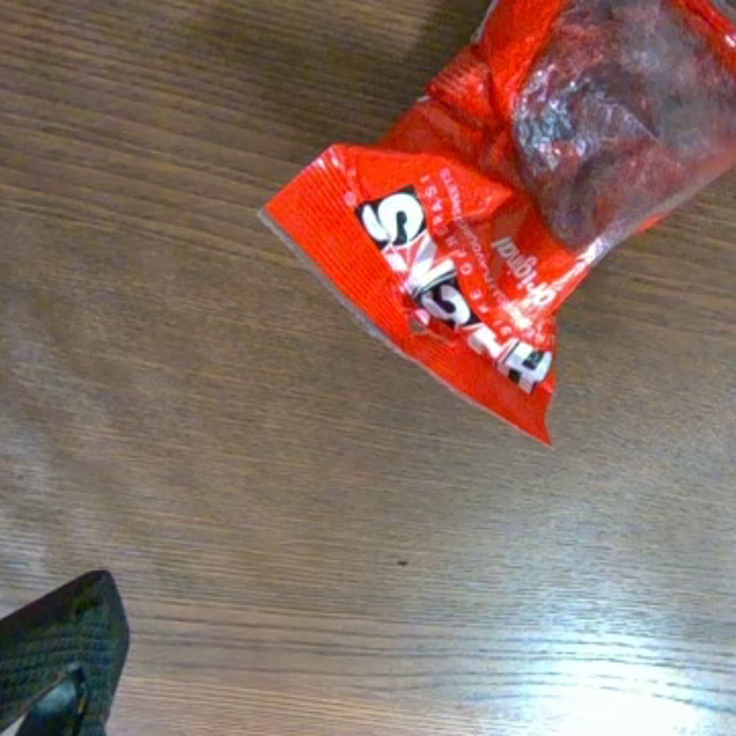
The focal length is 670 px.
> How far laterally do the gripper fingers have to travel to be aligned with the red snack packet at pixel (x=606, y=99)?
That's 45 mm right.
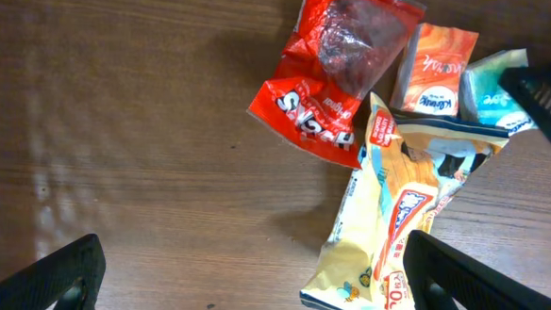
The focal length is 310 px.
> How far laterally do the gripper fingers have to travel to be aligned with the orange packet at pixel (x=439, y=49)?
That's 153 mm right.
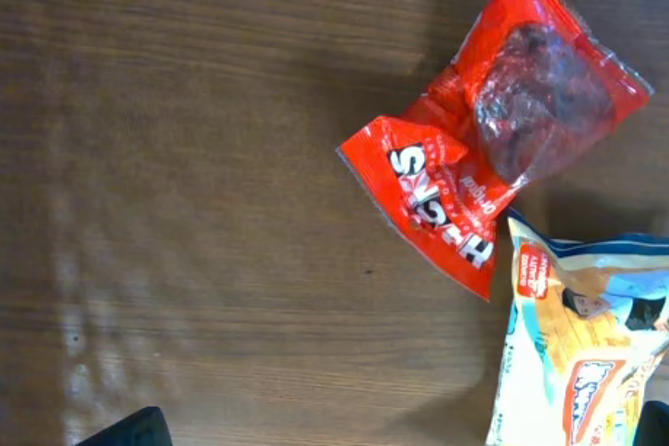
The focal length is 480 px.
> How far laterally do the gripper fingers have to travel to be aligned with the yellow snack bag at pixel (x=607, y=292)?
That's 105 mm right.
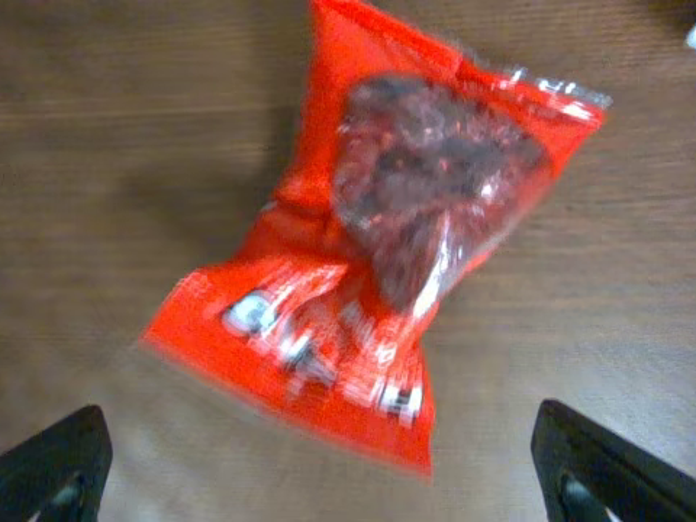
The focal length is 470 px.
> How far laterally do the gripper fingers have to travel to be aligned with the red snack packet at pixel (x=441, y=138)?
That's 39 mm right.
